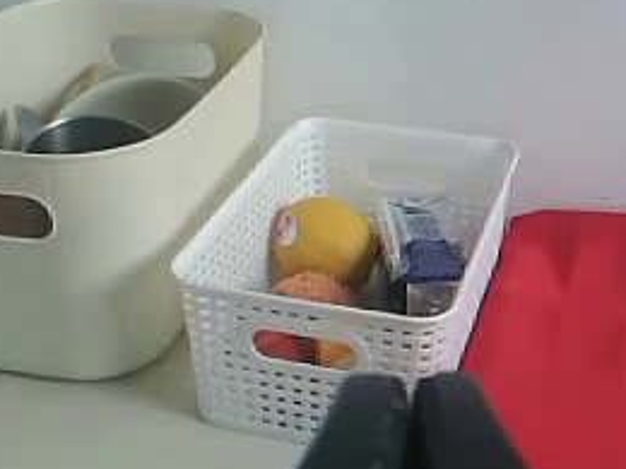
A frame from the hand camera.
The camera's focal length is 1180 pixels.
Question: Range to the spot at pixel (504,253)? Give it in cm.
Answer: Around 74.2 cm

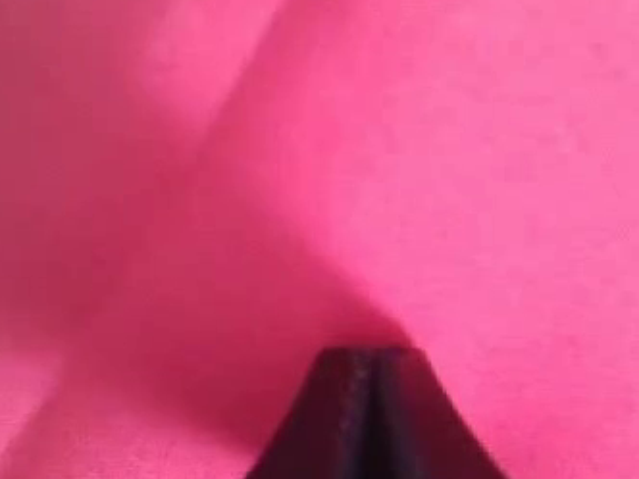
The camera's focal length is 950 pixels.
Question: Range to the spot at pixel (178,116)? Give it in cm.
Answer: Around 11.6 cm

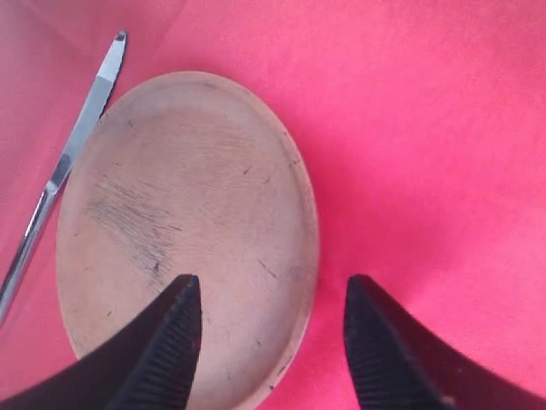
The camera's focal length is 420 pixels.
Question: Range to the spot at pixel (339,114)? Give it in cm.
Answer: Around 15.3 cm

